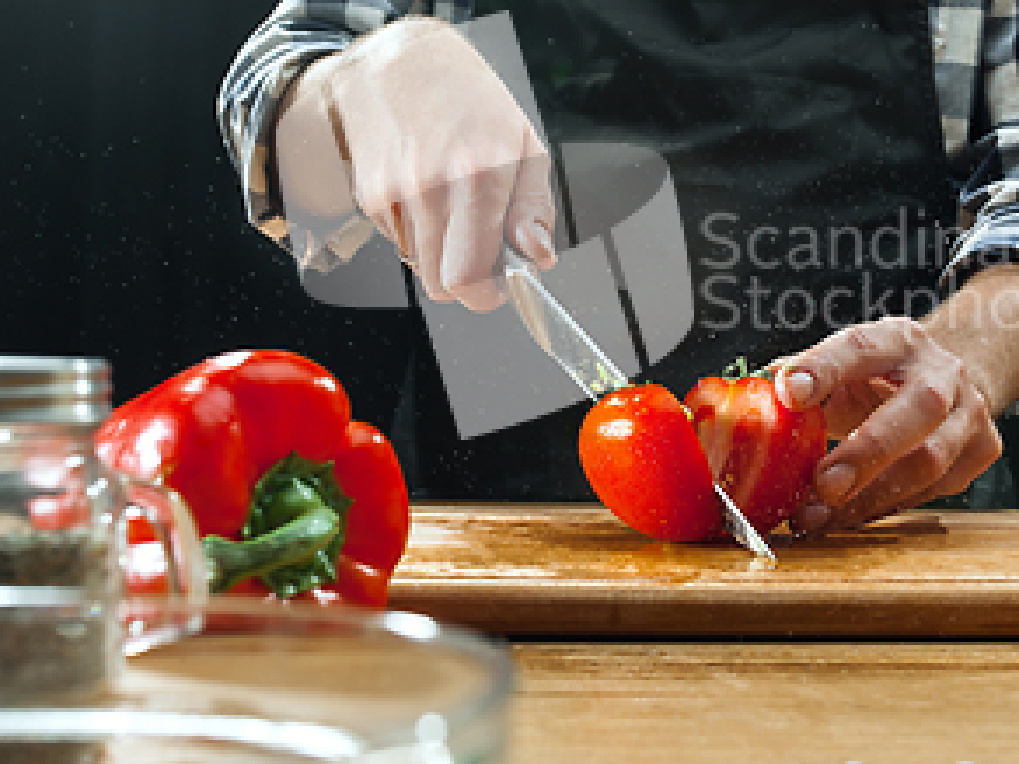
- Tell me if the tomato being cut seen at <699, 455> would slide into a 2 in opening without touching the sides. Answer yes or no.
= No.
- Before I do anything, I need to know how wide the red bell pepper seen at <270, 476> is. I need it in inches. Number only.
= 3.4
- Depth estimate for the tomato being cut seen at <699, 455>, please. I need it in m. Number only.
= 0.799
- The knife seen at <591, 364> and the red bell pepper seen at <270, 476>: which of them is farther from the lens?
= knife
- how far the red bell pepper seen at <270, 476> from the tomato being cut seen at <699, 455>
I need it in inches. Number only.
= 8.3
